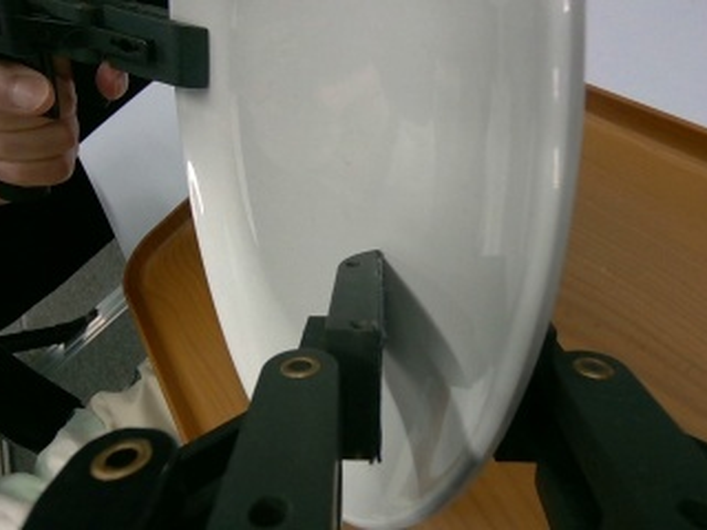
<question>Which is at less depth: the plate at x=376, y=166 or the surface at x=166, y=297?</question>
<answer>the plate at x=376, y=166</answer>
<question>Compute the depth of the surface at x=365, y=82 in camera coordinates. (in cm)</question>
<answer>10.8 cm</answer>
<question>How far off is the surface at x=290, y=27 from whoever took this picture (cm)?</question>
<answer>15.0 cm</answer>
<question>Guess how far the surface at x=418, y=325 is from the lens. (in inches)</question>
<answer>3.6 in</answer>
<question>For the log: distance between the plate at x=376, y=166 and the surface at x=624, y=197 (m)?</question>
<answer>0.153 m</answer>
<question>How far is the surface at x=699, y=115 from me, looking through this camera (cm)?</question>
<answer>21.6 cm</answer>
